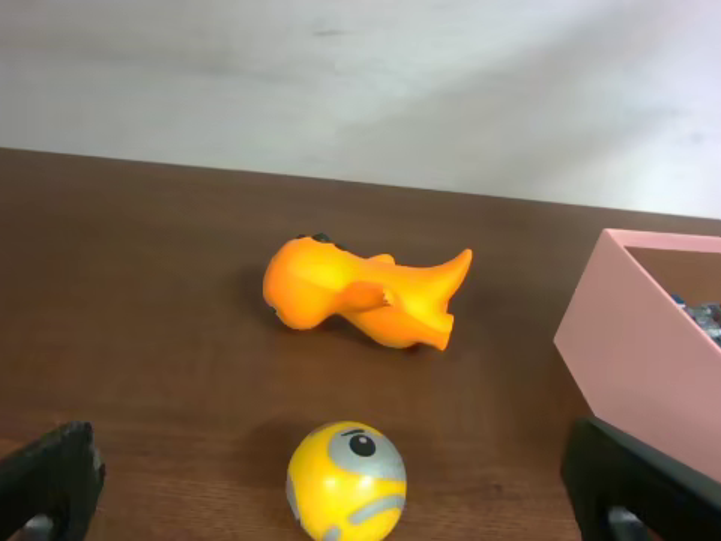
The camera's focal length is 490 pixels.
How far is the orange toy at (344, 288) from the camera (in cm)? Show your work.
Actual size ≈ 12.8 cm
Edges: (265, 280), (449, 300)
Apparent size = √((449 - 265)² + (300 - 280)²) = 185 px
Depth = focal length · actual size / apparent size = 490 · 12.8 / 185 = 33.9 cm
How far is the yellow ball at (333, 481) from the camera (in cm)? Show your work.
Actual size ≈ 5.5 cm
Edges: (287, 481), (404, 481)
Apparent size = 404 - 287 = 117 px
Depth = focal length · actual size / apparent size = 490 · 5.5 / 117 = 23.0 cm
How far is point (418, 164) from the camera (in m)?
0.608
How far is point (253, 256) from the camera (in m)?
0.450
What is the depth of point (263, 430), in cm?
29.0
